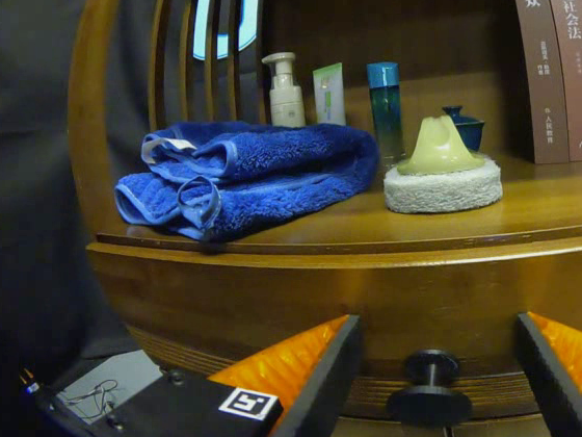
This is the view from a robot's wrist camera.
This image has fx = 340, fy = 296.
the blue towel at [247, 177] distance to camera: 22 centimetres.
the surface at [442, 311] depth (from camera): 13 centimetres.
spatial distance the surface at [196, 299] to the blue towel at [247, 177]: 9 centimetres.
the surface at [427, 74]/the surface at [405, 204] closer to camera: The surface at [405, 204].
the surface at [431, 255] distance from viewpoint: 13 centimetres.
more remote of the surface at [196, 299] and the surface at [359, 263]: The surface at [196, 299].
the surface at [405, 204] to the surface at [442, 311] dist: 8 centimetres.
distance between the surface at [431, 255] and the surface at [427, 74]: 39 centimetres.
